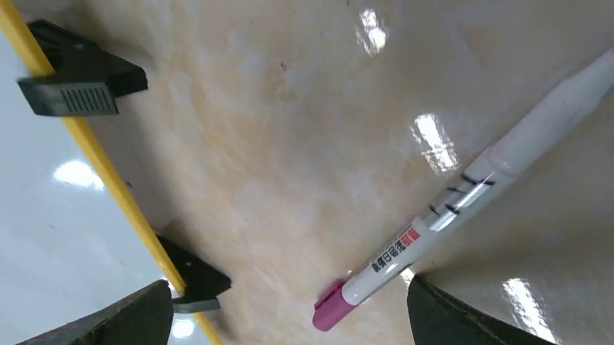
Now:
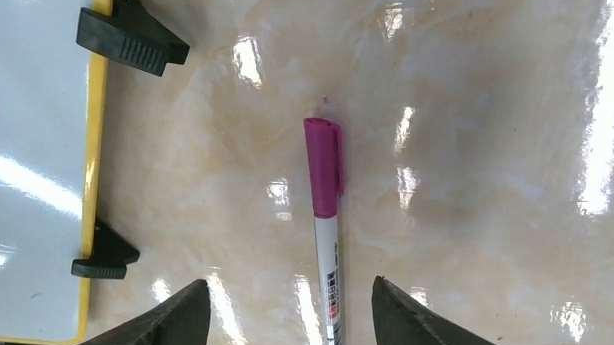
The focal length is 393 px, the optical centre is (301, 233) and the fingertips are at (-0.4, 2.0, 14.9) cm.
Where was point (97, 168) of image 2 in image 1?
[138, 213]
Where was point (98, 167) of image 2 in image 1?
[139, 212]
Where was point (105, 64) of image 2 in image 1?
[76, 122]
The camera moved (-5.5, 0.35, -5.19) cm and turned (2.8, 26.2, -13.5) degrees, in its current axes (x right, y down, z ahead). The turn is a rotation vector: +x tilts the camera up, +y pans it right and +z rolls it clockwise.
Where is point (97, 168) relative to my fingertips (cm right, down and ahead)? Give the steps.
Same point in image 1: (138, 213)
Lens distortion: small
With the camera's turn undone = (138, 213) rotated by (-2.8, -26.2, 13.5) degrees = (-130, 150)
Parallax in x = -130 - 97 = -227 px
Pixels from centre = -130 - 301 = -431 px
Depth = (focal length * move right - pixels from centre * move ahead) / parallax = (393 * (-5.5) - (-431) * (-5.19)) / (-227) = (-2161.5 - 2236.89) / (-227) = -4398.39 / (-227) = 19.4 cm
Right of the camera = (x - centre x) * depth / focal length = (97 - 301) * 19.4 / 393 = -10.1 cm
Down from the camera = (y - centre y) * depth / focal length = (168 - 233) * 19.4 / 393 = -3.2 cm
From the fingertips = (right, down, depth) - fingertips = (-10.1, -3.2, 19.4) - (-0.4, 2.0, 14.9) = (-9.7, -5.2, 4.5) cm
Between the fingers? no
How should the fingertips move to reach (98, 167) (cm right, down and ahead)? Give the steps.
Same point in image 1: (139, 212)
Lens distortion: small
With the camera's turn undone = (139, 212) rotated by (-2.8, -26.2, 13.5) degrees = (-128, 149)
Parallax in x = -128 - 98 = -226 px
Pixels from centre = -128 - 301 = -429 px
Depth = (focal length * move right - pixels from centre * move ahead) / parallax = (393 * (-5.5) - (-429) * (-5.19)) / (-226) = (-2161.5 - 2226.51) / (-226) = -4388.01 / (-226) = 19.4 cm
Right of the camera = (x - centre x) * depth / focal length = (98 - 301) * 19.4 / 393 = -10.0 cm
Down from the camera = (y - centre y) * depth / focal length = (167 - 233) * 19.4 / 393 = -3.3 cm
From the fingertips = (right, down, depth) - fingertips = (-10.0, -3.3, 19.4) - (-0.4, 2.0, 14.9) = (-9.6, -5.3, 4.5) cm
Between the fingers? no
